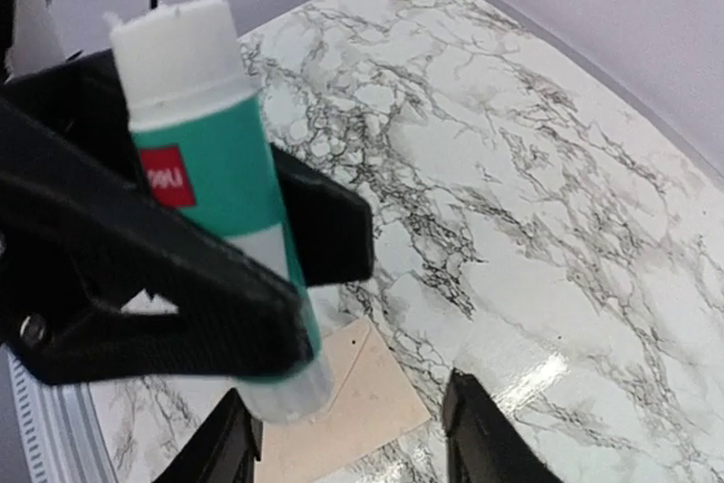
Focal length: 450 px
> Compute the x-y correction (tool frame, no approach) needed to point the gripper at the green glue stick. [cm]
1.9 cm left, then 6.9 cm up
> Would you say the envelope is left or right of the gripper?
Right
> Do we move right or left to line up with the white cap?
Left
